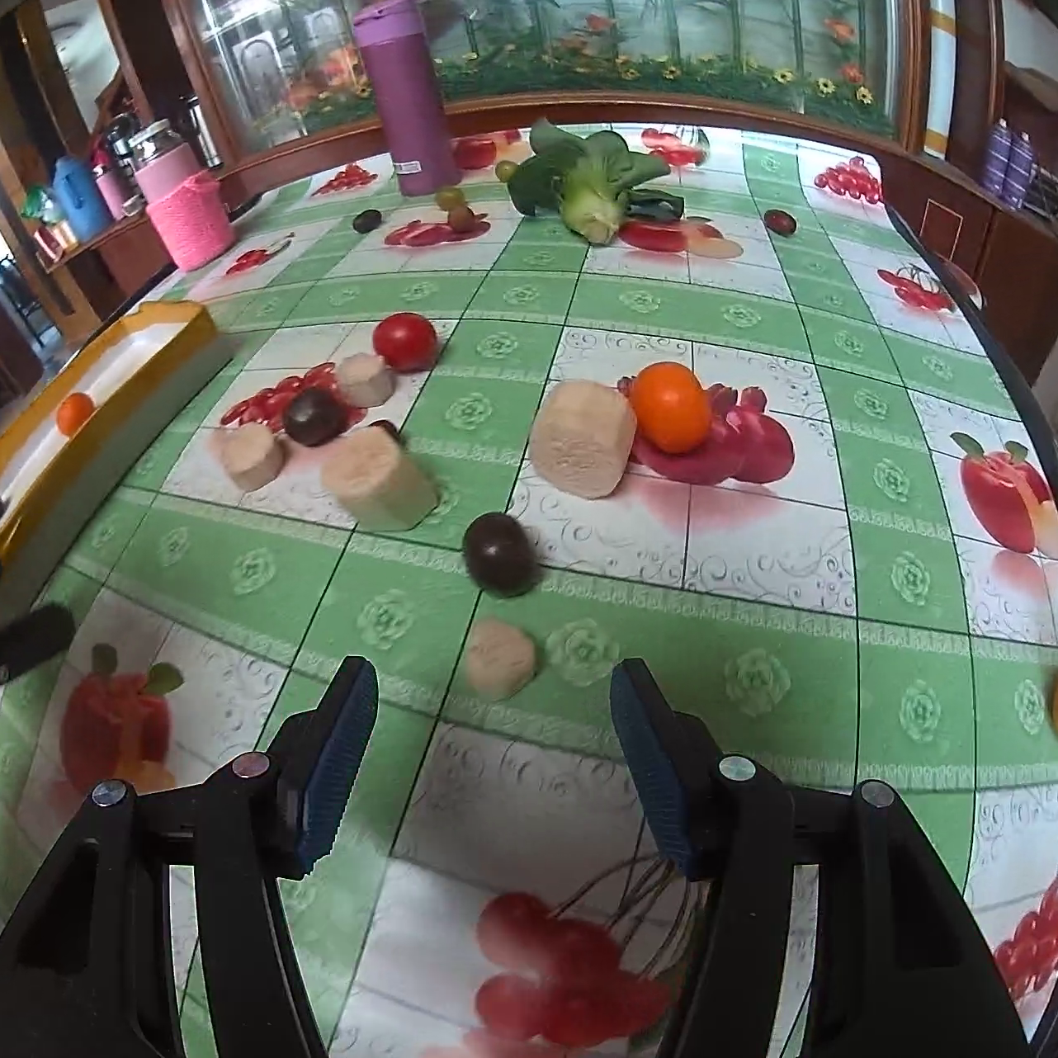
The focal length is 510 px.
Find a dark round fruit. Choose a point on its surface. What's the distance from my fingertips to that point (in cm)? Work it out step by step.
Where the fingertips would meet: at (491, 675), depth ≈ 12.9 cm
Dark round fruit: at (498, 556), depth ≈ 15.8 cm
Forward = object depth - fingertip depth = 15.8 - 12.9 = 2.9 cm
Right of the fingertips ≈ 0.2 cm
Down from the fingertips ≈ -3.0 cm
Distance = √(forward² + right² + down²) = √(2.9² + 0.2² + (-3.0)²) = 4.2 cm
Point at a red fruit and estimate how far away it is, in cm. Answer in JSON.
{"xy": [512, 929], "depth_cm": 11.0}
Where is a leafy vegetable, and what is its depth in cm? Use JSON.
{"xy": [585, 180], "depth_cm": 28.3}
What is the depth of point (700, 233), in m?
0.299
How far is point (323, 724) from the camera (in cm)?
8.9
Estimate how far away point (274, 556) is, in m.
0.197
